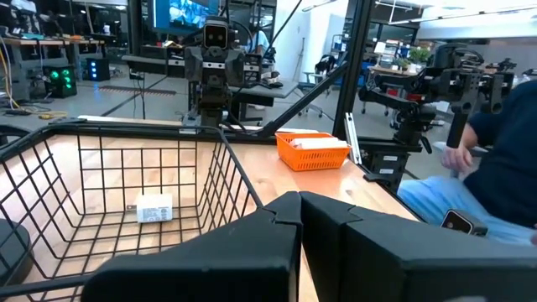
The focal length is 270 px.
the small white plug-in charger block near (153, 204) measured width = 1.7 inches
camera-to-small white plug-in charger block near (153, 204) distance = 14.5 inches
